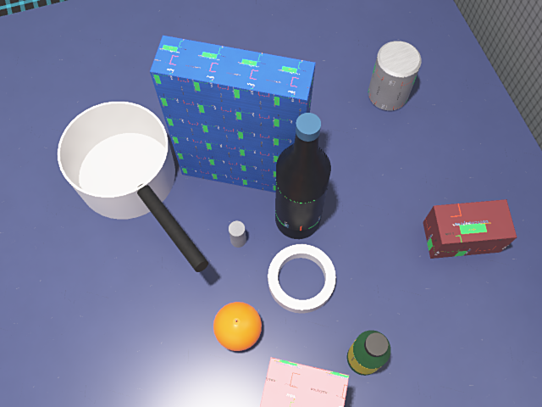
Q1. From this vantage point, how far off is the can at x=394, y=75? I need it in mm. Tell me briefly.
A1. About 958 mm from the camera.

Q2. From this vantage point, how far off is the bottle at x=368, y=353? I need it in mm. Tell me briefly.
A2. About 774 mm from the camera.

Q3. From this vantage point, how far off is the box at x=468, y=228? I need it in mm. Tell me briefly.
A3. About 888 mm from the camera.

